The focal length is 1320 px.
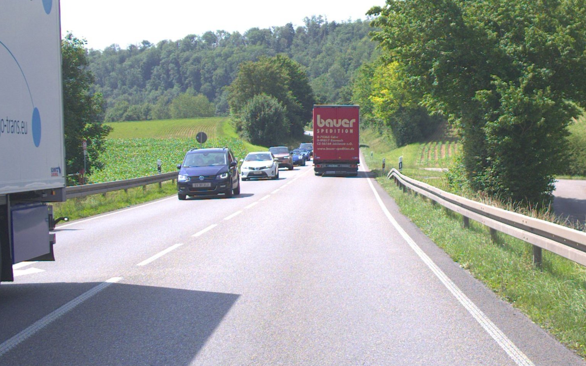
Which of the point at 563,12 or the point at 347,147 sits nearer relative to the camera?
the point at 563,12

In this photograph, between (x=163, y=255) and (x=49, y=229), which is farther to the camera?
(x=163, y=255)

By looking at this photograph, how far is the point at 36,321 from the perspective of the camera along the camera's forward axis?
11.8 metres

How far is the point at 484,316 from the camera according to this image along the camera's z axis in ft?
40.2

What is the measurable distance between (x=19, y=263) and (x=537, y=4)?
3584 cm

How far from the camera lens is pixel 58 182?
14526mm

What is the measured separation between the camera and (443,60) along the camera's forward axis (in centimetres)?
4602

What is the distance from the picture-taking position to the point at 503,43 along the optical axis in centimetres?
4485

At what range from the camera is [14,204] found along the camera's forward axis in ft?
42.2

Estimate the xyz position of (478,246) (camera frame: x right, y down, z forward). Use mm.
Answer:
(2742, 930, 19497)

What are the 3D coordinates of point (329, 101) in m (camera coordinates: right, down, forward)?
(2.02, -4.41, 71.79)

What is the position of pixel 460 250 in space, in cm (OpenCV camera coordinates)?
(252, 101, 1977)

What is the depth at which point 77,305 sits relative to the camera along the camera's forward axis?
510 inches

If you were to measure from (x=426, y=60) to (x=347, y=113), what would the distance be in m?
25.8

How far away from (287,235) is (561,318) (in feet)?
39.6

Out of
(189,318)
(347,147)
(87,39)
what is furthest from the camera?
(347,147)

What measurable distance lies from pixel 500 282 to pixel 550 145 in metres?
30.2

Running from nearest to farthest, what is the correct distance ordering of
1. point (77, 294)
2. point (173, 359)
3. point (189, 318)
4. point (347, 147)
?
point (173, 359) → point (189, 318) → point (77, 294) → point (347, 147)

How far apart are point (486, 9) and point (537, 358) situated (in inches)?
1469

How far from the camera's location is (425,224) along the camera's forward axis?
89.5ft

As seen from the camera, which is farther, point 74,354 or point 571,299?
point 571,299

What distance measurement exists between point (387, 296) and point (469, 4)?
32.6m

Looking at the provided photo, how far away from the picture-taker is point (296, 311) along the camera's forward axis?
41.0 ft
